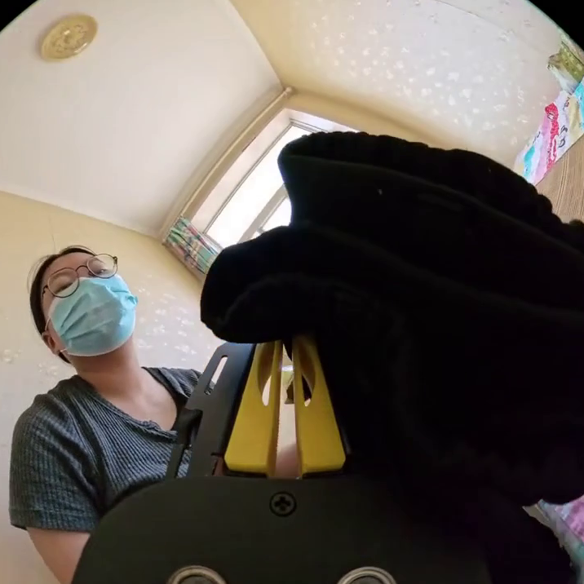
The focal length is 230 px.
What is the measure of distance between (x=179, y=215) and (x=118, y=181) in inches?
32.13

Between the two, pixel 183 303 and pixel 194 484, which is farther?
pixel 183 303

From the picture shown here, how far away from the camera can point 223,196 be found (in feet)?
8.437

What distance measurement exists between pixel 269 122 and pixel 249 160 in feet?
1.645

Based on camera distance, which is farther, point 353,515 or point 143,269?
point 143,269

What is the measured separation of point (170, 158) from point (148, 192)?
0.418 metres

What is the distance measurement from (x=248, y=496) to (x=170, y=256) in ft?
8.600

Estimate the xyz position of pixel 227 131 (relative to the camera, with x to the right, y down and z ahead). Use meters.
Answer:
(-0.707, -1.862, 2.262)

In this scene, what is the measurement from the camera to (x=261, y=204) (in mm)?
2451

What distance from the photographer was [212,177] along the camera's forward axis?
7.873ft

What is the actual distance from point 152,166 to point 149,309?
1.656 m

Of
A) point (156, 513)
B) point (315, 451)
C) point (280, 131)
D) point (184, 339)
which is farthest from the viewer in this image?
point (280, 131)

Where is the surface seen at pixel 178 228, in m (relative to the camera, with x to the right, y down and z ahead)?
(-1.247, -0.736, 2.347)

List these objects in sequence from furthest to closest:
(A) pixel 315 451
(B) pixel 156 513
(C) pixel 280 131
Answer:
1. (C) pixel 280 131
2. (A) pixel 315 451
3. (B) pixel 156 513

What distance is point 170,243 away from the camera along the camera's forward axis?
93.57 inches

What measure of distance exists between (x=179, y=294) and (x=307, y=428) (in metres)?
1.856

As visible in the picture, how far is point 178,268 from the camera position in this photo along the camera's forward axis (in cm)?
214.4

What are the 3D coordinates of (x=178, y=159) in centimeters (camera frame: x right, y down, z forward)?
(-118.2, -146.3, 209.7)

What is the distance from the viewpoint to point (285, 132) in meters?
2.474

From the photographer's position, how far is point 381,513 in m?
0.034

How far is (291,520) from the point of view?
34 mm

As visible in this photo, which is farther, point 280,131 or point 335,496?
point 280,131

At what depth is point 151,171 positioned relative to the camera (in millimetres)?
1958
